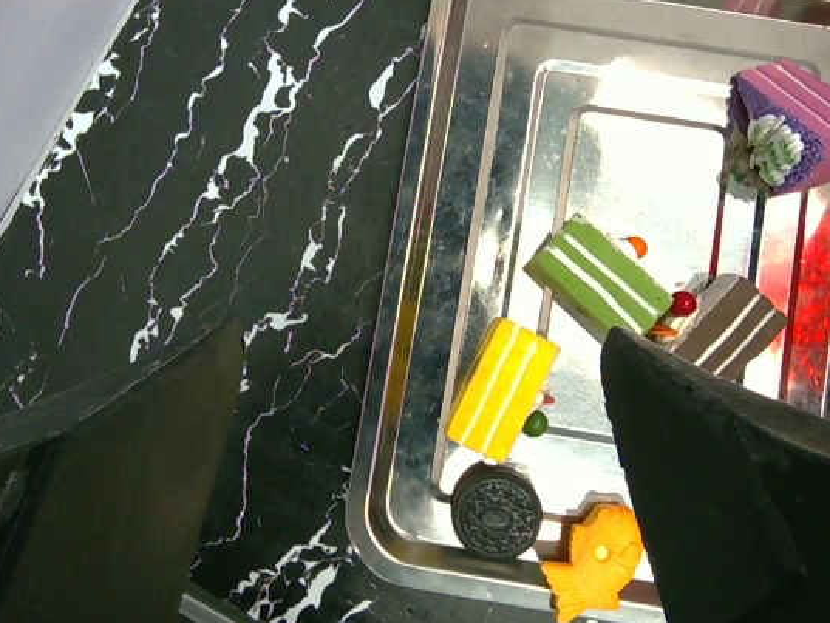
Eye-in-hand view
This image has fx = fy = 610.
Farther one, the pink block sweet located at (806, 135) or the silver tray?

silver tray

